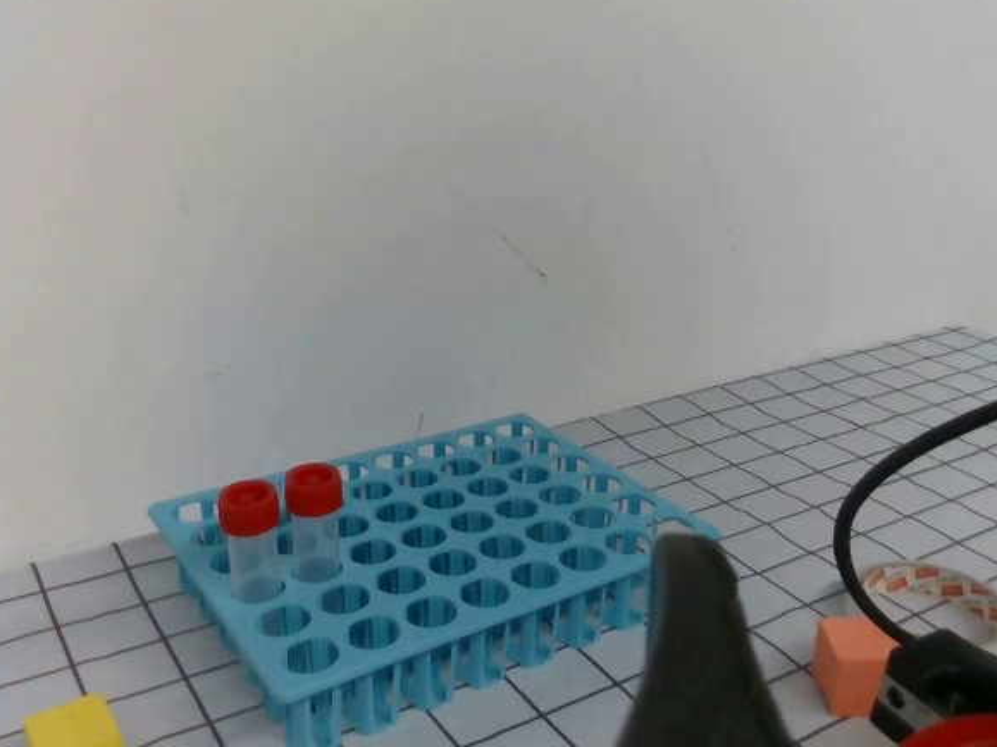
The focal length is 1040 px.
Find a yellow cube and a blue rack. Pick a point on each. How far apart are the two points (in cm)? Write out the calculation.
Yellow cube: at (83, 722), depth: about 48.5 cm
Blue rack: at (496, 544), depth: about 61.2 cm
Gap across the image: about 19.7 cm
Depth gap = 61.2 - 48.5 = 12.7 cm
Total distance = sqrt(gap across the image^2 + depth gap^2) = sqrt(19.7^2 + 12.7^2) = 23.4 cm
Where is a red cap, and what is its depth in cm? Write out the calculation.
Pixel: (312, 484)
Edges: (284, 489), (341, 489)
Apparent size = 341 - 284 = 57 px
Physical size: about 2.9 cm
Depth = focal length * physical size / apparent size = 1040 * 2.9 / 57 = 52.9 cm
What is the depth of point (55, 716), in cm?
48.9
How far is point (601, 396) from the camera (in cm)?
90.4
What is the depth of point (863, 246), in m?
1.028
